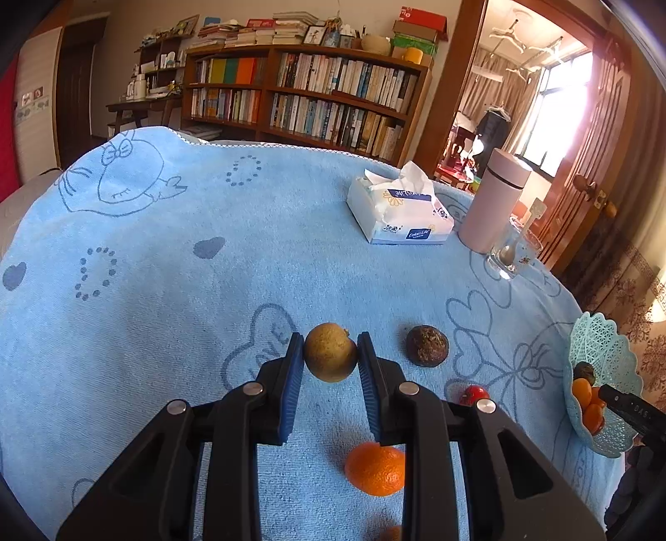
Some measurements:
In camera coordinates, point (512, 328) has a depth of 25 cm.
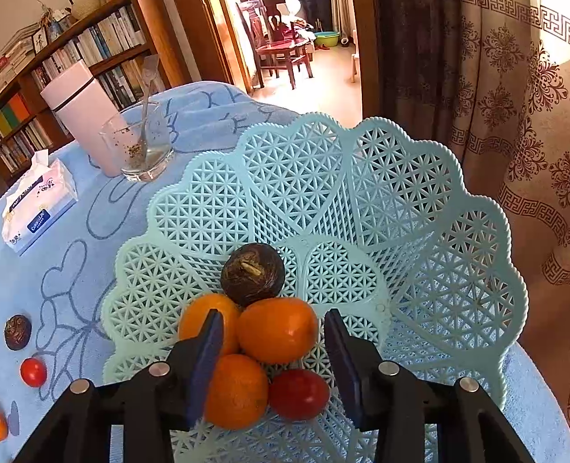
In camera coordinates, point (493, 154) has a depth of 59 cm.
